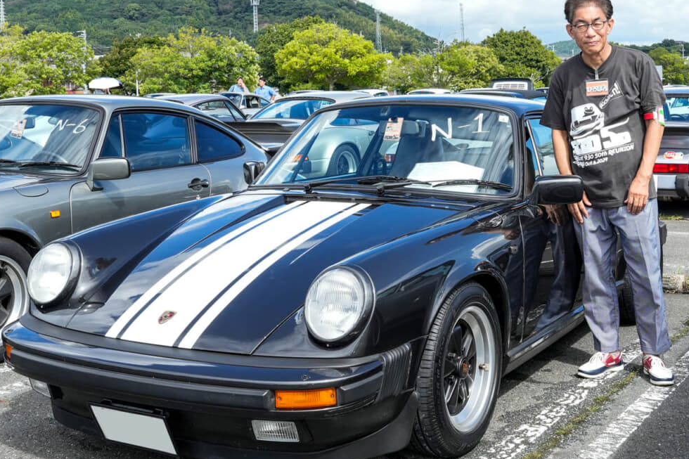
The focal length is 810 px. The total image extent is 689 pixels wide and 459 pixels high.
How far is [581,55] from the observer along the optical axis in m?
3.89

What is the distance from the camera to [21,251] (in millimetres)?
4728

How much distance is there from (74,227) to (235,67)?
46621 millimetres

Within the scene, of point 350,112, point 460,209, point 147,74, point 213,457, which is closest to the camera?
point 213,457

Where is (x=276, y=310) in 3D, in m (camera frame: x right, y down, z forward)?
(-0.23, 0.28, 2.82)

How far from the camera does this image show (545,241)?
388 centimetres

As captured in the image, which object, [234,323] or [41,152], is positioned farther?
[41,152]

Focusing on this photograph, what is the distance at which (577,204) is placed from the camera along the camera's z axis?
391 centimetres

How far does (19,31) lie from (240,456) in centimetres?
5091

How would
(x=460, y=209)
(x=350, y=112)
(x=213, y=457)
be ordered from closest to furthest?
(x=213, y=457) → (x=460, y=209) → (x=350, y=112)

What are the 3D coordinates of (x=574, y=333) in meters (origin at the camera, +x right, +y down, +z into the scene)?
(1.42, 0.64, 4.99)

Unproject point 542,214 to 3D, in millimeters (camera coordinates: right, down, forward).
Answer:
(945, -71, 3872)

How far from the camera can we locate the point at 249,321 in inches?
110

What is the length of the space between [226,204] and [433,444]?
1577mm

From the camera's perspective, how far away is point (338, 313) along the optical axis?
8.89 feet

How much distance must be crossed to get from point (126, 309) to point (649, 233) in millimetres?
2417

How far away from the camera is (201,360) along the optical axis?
268cm

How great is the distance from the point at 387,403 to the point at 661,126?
2023 mm

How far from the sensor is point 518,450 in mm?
3242

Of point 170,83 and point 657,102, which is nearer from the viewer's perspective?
point 657,102

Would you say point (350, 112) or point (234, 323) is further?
point (350, 112)

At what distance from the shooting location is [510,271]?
3.49m

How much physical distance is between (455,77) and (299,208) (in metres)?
57.6
